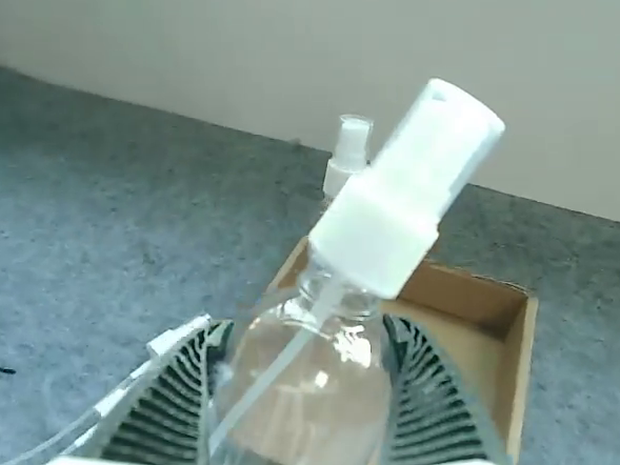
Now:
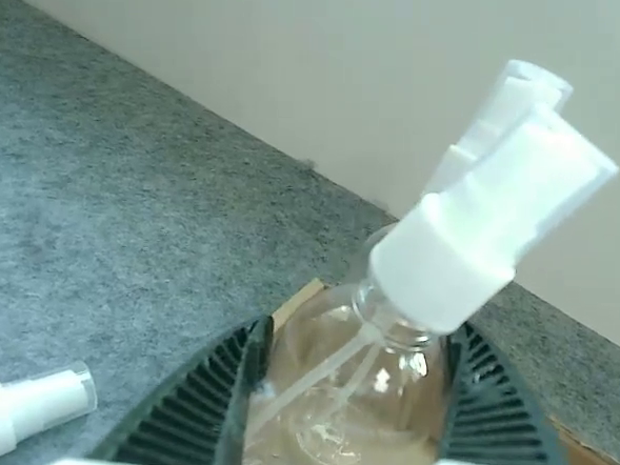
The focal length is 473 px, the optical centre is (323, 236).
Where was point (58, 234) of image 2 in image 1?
[159, 248]
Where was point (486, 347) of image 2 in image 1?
on the gripper
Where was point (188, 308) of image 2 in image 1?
[246, 267]
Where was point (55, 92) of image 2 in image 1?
[112, 153]
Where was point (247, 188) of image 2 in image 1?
[259, 177]
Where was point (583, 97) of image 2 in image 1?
[458, 44]
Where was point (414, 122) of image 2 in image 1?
[356, 92]
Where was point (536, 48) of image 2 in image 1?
[416, 21]
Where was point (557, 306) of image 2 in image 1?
[495, 188]
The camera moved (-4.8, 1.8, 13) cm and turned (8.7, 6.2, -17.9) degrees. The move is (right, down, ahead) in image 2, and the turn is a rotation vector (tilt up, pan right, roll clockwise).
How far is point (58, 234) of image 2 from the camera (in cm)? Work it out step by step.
In image 1: (159, 248)
Lens distortion: small
With the camera's turn undone = (159, 248) rotated by (-8.7, -6.2, 17.9) degrees = (92, 259)
Disparity in x = 92 - 58 = 34 px
Pixels from centre = 92 - 323 = -231 px
Depth = (focal length × move right - pixels from centre × move ahead) / disparity = (473 × (-4.8) - (-231) × 13) / 34 = (-2270.4 - (-3003)) / 34 = 732.6 / 34 = 21.5 cm
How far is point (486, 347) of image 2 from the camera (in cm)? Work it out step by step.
In image 1: it moves with the camera, so can't triangulate
Estimated depth ≈ 10.4 cm
